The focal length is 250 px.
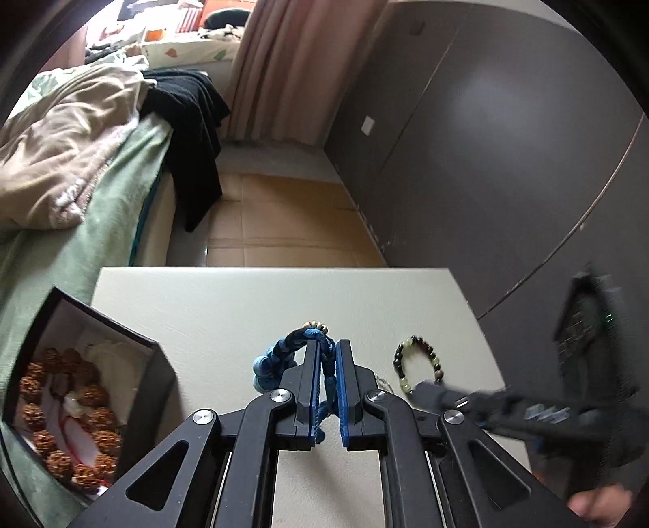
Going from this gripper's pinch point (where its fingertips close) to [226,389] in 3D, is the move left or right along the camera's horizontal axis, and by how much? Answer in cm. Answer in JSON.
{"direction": "left", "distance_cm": 7.4}

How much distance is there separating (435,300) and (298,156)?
1.353 m

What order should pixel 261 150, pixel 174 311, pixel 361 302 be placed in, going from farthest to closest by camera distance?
pixel 261 150
pixel 361 302
pixel 174 311

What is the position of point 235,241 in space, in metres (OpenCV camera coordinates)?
(-0.318, -0.145, 0.828)

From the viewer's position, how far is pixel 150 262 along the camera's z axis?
411 millimetres

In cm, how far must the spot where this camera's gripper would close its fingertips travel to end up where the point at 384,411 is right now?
6.1

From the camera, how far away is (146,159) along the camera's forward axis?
12.85 inches

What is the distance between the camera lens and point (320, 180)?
1.259 m

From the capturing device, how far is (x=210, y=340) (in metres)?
0.180

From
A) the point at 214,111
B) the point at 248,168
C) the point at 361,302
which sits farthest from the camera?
the point at 248,168

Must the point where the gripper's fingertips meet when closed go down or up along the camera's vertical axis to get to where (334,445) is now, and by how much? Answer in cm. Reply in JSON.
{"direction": "down", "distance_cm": 8.9}

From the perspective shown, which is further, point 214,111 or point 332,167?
point 332,167

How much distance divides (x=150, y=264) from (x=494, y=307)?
33.07 inches

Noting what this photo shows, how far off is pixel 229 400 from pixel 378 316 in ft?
0.537

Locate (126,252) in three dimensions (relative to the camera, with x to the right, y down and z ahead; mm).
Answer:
(-279, -42, 264)

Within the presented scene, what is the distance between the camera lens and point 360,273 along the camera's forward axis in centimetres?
28.0

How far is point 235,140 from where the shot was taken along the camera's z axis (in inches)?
49.68

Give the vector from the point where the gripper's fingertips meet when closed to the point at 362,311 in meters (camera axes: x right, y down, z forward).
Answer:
(0.037, -0.006, 0.119)

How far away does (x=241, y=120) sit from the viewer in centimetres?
111.0

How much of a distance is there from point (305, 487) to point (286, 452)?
3.1 centimetres

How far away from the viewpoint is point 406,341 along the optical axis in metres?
0.239

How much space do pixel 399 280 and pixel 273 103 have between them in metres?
1.346

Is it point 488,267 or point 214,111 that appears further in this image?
point 214,111

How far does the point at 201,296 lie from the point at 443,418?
0.201m

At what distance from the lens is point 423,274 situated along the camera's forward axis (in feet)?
1.037

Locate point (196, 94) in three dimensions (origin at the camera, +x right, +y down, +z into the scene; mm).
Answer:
(-447, -649, 588)
